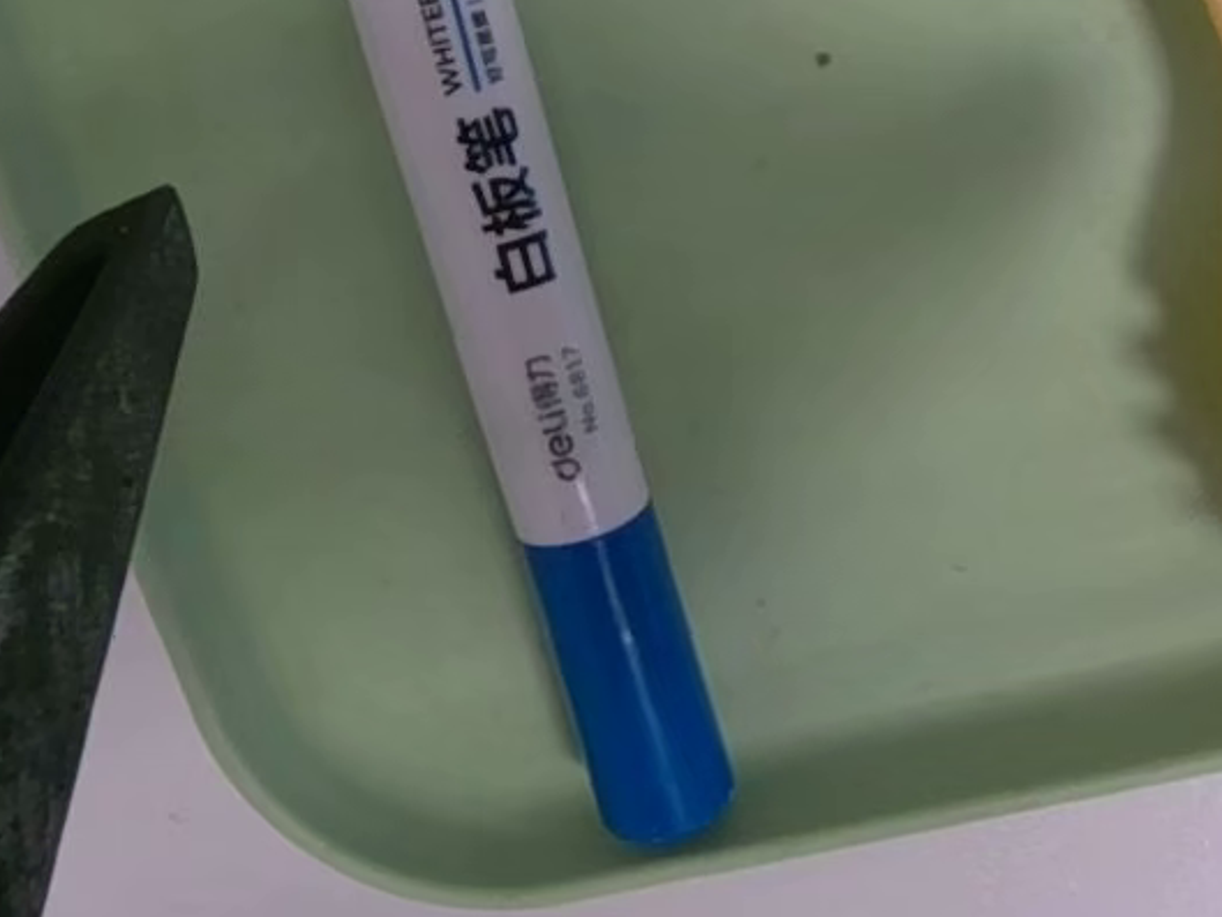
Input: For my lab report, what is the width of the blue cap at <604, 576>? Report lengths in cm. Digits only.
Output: 1.5
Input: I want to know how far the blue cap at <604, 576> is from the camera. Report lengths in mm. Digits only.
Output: 162
